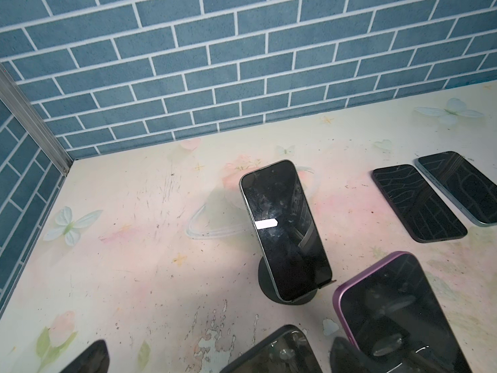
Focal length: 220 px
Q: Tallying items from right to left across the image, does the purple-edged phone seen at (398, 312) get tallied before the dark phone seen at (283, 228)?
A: Yes
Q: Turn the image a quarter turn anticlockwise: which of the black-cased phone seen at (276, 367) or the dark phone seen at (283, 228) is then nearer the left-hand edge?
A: The dark phone
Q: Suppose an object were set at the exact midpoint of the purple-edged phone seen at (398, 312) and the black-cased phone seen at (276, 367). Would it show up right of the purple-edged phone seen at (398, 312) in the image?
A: No
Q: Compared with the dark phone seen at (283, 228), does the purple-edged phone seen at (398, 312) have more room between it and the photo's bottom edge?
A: No
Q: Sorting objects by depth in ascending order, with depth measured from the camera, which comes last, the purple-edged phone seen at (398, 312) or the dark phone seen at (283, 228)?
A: The dark phone
